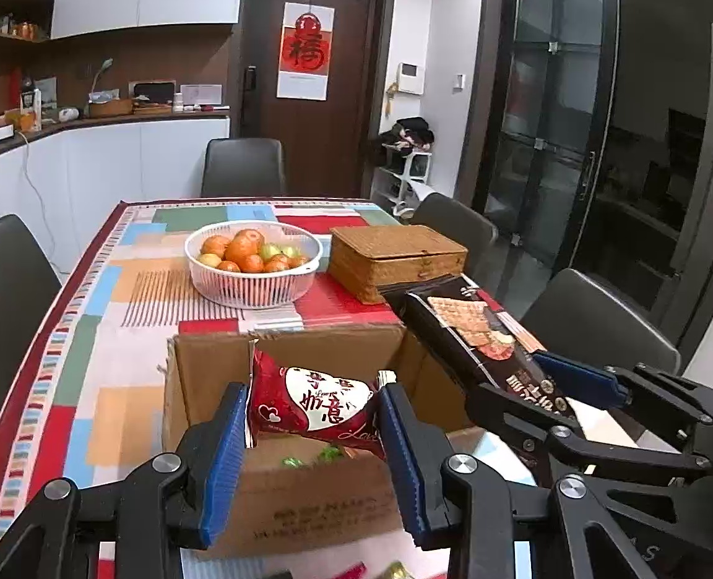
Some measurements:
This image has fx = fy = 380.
The point at <514, 263> or the point at <231, 474>: which one is farther away from the camera? Answer: the point at <514, 263>
What depth would a depth sensor at the camera report for the point at <568, 175>? Roughly is fine. Answer: 1473 mm
How far is the point at <286, 578> away from the point at <376, 273>? Roughly is fine. Answer: 506 mm
the depth at the point at <376, 273>? Roughly is fine. Answer: 670 mm
Along the viewing direction, how far away is the point at <286, 578>? Roughly is fine. Answer: 255 mm
